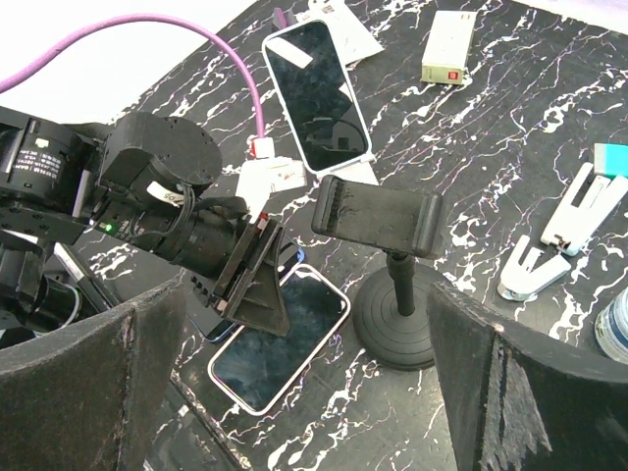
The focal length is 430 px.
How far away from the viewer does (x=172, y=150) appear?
0.958 feet

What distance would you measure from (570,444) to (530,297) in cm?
40.0

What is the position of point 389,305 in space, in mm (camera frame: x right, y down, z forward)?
(76, 71, 429)

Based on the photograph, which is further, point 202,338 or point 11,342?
point 11,342

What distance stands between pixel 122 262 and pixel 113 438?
0.506 meters

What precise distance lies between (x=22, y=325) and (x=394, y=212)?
42.9cm

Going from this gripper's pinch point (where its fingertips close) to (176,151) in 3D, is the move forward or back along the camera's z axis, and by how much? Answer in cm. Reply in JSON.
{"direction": "forward", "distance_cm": 14.4}

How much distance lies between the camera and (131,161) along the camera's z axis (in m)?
0.285

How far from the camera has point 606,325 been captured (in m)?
0.358

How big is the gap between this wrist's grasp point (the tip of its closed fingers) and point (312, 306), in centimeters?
31.8

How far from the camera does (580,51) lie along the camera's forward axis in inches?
21.93

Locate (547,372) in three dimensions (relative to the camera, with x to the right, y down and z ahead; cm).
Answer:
(3.9, 2.3, 7.0)

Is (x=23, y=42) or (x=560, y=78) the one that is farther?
(x=23, y=42)

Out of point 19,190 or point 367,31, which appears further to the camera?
point 367,31

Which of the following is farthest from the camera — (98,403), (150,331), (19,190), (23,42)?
(23,42)

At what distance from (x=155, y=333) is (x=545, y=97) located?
1.878ft

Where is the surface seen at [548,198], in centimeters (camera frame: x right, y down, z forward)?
(26.2, -4.1, 46.6)

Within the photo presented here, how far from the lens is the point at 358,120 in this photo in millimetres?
454

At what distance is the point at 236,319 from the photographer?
0.389 meters

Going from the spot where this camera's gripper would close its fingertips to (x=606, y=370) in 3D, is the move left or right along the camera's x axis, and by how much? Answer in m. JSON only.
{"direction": "right", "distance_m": 0.052}

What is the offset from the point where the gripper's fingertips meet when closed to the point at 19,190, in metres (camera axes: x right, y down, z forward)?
(-0.186, -0.048, 0.127)

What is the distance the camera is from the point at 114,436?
0.325 ft

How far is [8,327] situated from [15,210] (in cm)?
23.5

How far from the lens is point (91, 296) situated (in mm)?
542

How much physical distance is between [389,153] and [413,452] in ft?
1.136

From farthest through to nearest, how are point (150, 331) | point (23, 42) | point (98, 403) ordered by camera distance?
point (23, 42), point (150, 331), point (98, 403)

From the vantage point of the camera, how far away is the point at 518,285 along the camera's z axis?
40.2 centimetres
